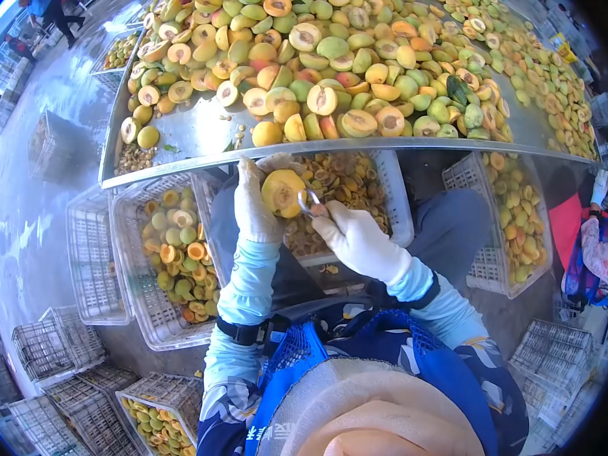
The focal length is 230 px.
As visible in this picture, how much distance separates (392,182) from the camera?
0.594 metres

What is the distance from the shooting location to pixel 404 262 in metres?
0.282

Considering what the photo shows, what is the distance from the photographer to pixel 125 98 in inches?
17.39

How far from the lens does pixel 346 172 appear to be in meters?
0.684

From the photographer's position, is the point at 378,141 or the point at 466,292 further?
the point at 466,292

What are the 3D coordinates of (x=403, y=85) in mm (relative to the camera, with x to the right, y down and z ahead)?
(209, -285, 381)

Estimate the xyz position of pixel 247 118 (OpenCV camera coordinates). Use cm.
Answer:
(-11.8, -23.3, 44.7)

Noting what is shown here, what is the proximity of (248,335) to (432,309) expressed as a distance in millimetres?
275

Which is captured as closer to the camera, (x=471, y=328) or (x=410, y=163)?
(x=471, y=328)

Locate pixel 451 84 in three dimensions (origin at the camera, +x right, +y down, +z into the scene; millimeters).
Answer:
(342, -316, 376)

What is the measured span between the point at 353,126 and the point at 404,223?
312 millimetres

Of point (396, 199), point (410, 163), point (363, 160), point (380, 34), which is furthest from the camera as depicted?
point (410, 163)

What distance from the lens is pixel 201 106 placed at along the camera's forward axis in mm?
461

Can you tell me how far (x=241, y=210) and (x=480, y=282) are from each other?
867 mm

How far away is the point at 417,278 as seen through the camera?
0.923ft

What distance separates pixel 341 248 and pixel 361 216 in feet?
0.150

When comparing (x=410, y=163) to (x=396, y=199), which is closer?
(x=396, y=199)

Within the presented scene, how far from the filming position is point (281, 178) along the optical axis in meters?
0.303

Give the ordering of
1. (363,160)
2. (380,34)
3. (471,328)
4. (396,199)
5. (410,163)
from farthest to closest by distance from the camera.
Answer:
(410,163) > (363,160) > (396,199) > (380,34) > (471,328)

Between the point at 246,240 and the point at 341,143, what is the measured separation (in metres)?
0.246

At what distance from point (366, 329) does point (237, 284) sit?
20.8 cm

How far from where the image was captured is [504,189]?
55.9 centimetres

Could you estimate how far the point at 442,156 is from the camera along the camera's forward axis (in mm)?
808
